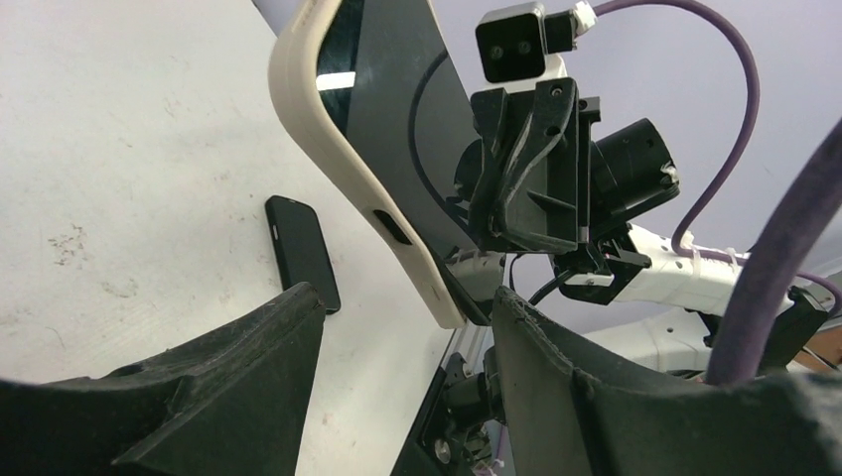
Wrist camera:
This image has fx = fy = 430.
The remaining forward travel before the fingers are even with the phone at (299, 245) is 24 centimeters.
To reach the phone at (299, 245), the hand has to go left.
